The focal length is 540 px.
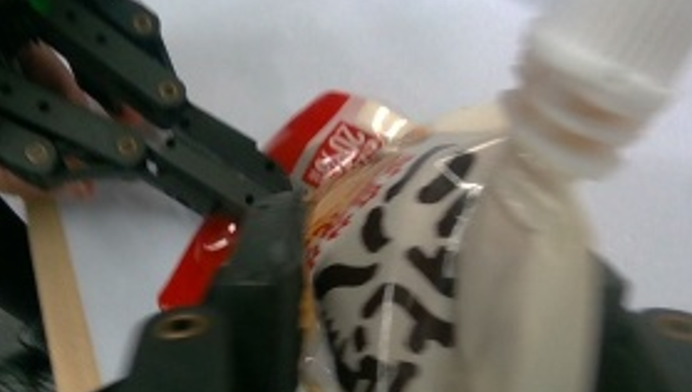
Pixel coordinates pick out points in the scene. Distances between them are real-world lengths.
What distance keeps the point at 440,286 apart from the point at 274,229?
0.03m

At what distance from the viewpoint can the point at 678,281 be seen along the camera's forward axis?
0.408 feet

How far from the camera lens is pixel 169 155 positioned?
15.1cm

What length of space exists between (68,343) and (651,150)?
0.19 metres

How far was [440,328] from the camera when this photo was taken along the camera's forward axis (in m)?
0.08

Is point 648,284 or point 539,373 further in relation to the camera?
point 648,284

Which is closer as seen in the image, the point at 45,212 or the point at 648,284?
the point at 648,284

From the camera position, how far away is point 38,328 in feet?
1.11

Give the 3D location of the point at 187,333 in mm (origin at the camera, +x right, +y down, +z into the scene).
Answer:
(-20, 17, 68)

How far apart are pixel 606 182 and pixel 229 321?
0.11 meters

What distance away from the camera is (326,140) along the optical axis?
6.79 inches

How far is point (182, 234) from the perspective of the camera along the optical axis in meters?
0.19

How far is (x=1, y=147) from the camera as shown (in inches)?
5.44

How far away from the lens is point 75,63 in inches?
6.24

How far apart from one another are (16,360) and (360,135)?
0.27 meters

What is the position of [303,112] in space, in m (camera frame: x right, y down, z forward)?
(-0.014, -0.028, 0.186)

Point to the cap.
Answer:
(628, 21)

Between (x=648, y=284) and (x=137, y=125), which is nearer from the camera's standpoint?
(x=648, y=284)
